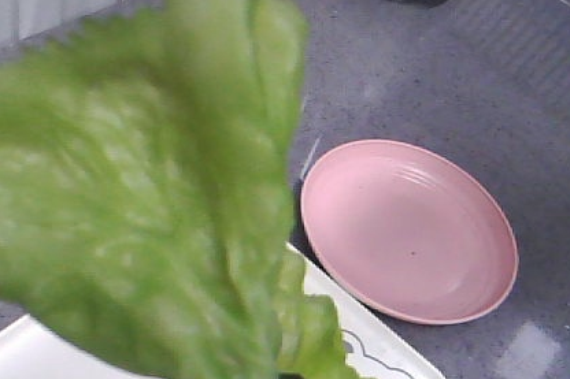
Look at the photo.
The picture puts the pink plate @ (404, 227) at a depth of 0.61 metres.
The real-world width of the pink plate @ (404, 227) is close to 0.20 metres.
